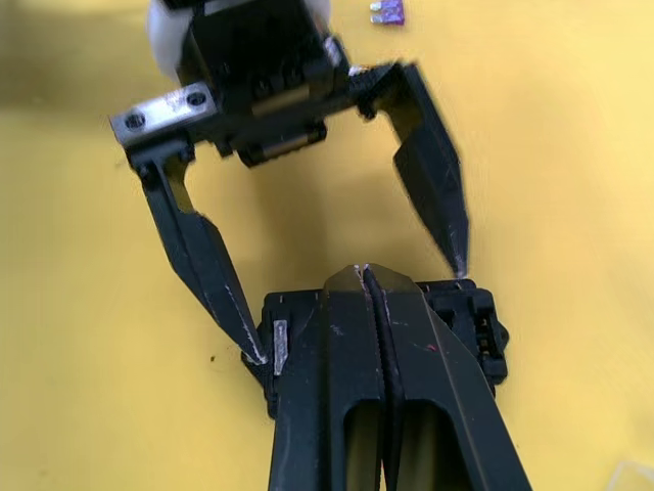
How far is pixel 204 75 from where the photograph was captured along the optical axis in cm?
12.3

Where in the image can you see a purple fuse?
(387,11)

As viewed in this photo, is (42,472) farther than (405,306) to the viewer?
Yes

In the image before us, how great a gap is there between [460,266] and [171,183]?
98mm

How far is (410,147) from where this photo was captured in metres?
0.141

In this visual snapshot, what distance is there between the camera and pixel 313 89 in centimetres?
12.7

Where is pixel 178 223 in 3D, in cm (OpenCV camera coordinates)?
(-4.7, -0.7, 12.6)

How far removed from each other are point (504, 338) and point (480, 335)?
13 millimetres

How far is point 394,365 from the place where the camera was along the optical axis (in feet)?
0.204

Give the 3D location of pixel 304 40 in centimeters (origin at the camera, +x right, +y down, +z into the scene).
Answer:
(-0.8, -6.1, 12.0)

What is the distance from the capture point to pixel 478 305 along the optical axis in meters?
0.150

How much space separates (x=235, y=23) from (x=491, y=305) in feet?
0.420

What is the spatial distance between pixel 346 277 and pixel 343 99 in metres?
0.082

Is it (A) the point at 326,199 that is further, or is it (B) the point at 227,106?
(A) the point at 326,199

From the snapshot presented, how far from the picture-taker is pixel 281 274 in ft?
0.600

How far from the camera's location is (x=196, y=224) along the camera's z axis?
0.414 feet

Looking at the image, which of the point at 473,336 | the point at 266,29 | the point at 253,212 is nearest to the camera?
the point at 266,29

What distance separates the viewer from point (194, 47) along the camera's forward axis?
0.118 m
